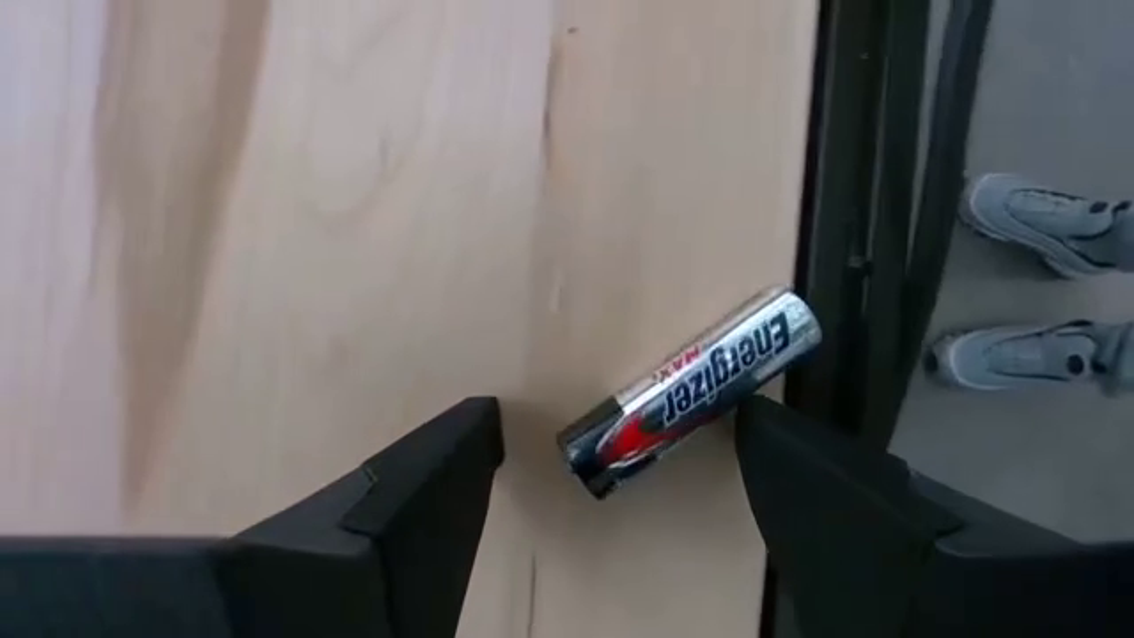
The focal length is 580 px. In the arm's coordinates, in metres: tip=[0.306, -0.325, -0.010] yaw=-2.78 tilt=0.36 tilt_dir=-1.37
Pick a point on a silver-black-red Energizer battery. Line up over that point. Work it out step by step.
Silver-black-red Energizer battery: pixel (690, 390)
Where the gripper would land: (623, 423)
Error right in the picture ≈ 0.010 m
Error up in the picture ≈ 0.007 m
Picture right, in the arm's axes = (cos(yaw), sin(yaw)) = (cos(-2.78), sin(-2.78)) = (-0.935, -0.354)
Picture up, in the arm's axes = (-sin(yaw), cos(yaw)) = (0.354, -0.935)
Move = error right × picture right + error up × picture up = 0.010 × (-0.935, -0.354) + 0.007 × (0.354, -0.935) = (-0.007, -0.010) m
Goal = tip + move = (0.306, -0.325) + (-0.007, -0.010) = (0.299, -0.335) m
Distance to move = √((-0.007)² + (-0.010)²) = 0.012 m
Lined up already (within 0.02 m)? 0.012 < 0.02, so yes
